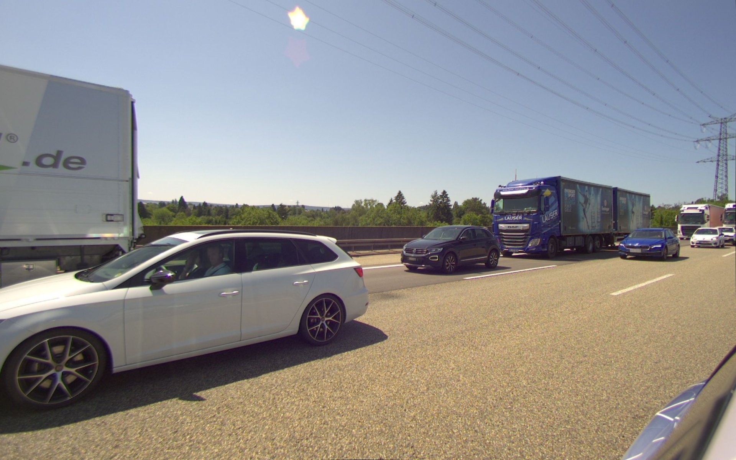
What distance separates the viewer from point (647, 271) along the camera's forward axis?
41.6 ft

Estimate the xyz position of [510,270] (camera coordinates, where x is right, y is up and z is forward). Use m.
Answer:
(4.92, -1.45, 12.72)

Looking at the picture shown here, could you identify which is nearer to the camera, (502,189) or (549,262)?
(549,262)

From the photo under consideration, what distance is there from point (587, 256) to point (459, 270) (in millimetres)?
9709

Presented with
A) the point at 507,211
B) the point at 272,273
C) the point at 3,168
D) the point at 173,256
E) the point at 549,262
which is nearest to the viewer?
the point at 173,256

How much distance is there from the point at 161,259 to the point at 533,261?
50.2 ft

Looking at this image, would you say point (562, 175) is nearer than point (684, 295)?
No

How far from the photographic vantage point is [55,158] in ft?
19.0

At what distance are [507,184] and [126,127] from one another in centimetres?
1724

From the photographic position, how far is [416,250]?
1237cm

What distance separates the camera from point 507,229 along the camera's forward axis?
61.0ft

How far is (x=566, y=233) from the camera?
755 inches

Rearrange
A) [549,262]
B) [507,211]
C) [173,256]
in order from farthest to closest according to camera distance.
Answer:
[507,211], [549,262], [173,256]

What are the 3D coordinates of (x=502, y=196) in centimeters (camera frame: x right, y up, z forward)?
(710, 141, 1940)

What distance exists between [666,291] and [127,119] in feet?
38.4

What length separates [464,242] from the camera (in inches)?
503

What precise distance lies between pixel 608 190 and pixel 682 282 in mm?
14636

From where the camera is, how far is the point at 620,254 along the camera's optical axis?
19788 millimetres

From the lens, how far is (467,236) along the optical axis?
501 inches

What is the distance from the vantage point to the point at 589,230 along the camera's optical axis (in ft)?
68.7

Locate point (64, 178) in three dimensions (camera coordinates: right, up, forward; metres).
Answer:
(-4.72, 0.72, 6.02)

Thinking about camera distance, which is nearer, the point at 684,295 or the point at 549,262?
the point at 684,295

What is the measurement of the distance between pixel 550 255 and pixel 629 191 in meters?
12.1
